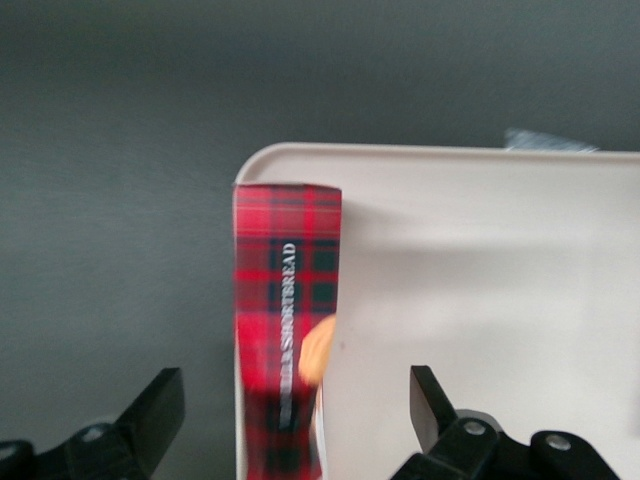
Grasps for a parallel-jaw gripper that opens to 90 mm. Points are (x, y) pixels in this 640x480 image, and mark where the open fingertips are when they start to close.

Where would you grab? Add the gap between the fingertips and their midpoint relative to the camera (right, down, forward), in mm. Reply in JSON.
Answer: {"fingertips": [[395, 128], [399, 170]], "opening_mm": 27, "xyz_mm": [48, -61, 247]}

